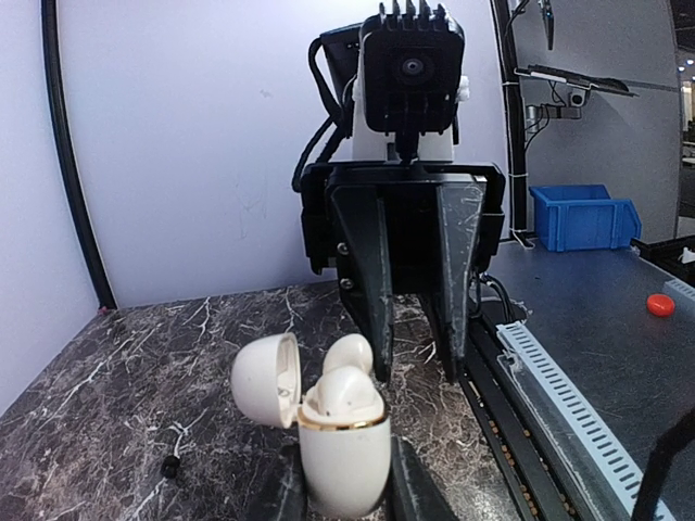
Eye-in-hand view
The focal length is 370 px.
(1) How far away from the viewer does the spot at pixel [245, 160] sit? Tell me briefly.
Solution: It's about 29.0 inches away.
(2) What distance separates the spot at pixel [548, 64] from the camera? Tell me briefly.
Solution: 29.2 inches or so.
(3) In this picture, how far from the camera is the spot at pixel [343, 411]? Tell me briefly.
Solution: Close to 3.1 inches.
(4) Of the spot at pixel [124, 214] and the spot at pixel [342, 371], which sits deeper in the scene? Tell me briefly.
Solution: The spot at pixel [124, 214] is further.
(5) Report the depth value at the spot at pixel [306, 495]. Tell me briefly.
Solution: The spot at pixel [306, 495] sits about 2.9 inches away.
